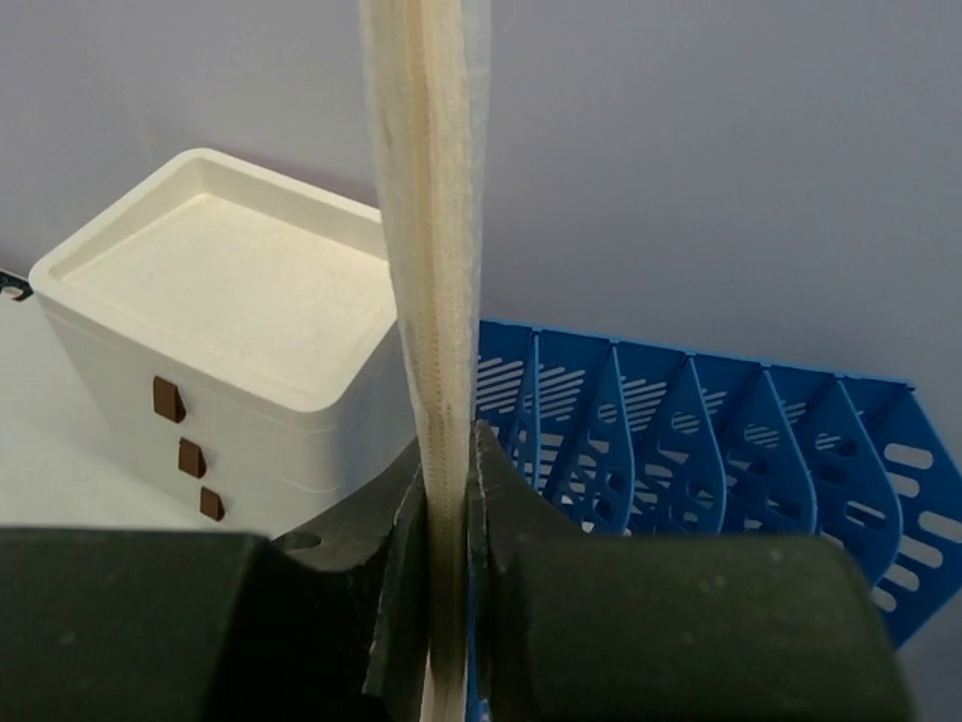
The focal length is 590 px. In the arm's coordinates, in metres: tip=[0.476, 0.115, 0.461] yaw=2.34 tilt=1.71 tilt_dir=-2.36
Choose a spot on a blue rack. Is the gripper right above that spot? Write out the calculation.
Blue rack: at (860, 458)
Going straight down, the gripper lands at: (421, 703)
Gap right in the image ≈ 0.262 m
Gap up in the image ≈ 0.134 m
Image right, in the arm's axes = (cos(yaw), sin(yaw)) = (cos(2.34), sin(2.34)) = (-0.696, 0.718)
Image up, in the arm's axes = (-sin(yaw), cos(yaw)) = (-0.718, -0.696)
Move = gap right × image right + gap up × image up = 0.262 × (-0.696, 0.718) + 0.134 × (-0.718, -0.696) = (-0.279, 0.095) m
New position = tip + move = (0.476, 0.115) + (-0.279, 0.095) = (0.197, 0.210) m
Distance to move = √((-0.279)² + 0.095²) = 0.295 m
Lined up (within 0.02 m)? 0.295 ≥ 0.02, so no
